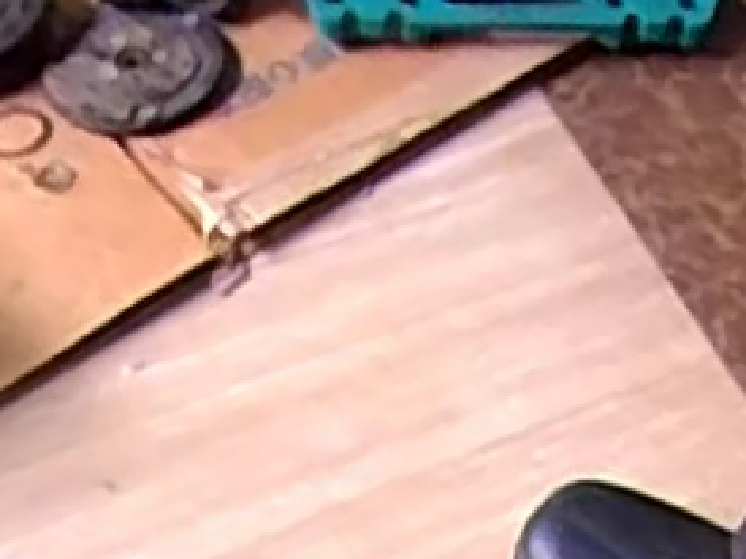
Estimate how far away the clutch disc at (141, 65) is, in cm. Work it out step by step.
Endpoints: (45, 67), (234, 84)
Actual size: about 10.8 cm
Apparent size = sqrt((234 - 45)^2 + (84 - 67)^2) = 190 px
Focal length: about 1670 px
Distance from the camera = focal length * actual size / apparent size = 1670 * 10.8 / 190 = 94.9 cm
